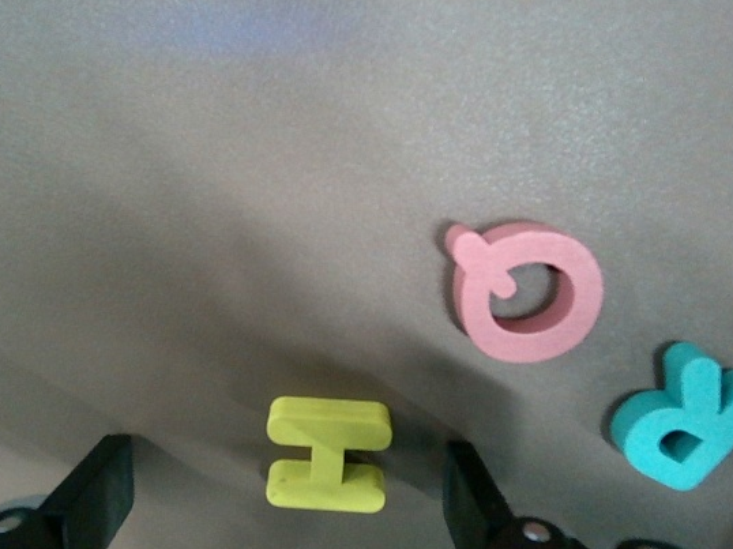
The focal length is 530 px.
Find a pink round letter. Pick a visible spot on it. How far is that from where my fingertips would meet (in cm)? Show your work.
Where the fingertips would meet: pixel (288, 465), depth: about 16.4 cm
Pink round letter: pixel (542, 335), depth: about 12.2 cm
Ahead = object depth - fingertip depth = 12.2 - 16.4 = -4.2 cm
Right of the fingertips: about 6.2 cm
Down from the fingertips: about -4.6 cm
Straight-line distance = sqrt(ahead^2 + right^2 + down^2) = sqrt((-4.2)^2 + 6.2^2 + (-4.6)^2) = 8.8 cm
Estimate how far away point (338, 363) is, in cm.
13.4
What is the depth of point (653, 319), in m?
0.127
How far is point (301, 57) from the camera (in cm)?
11.0
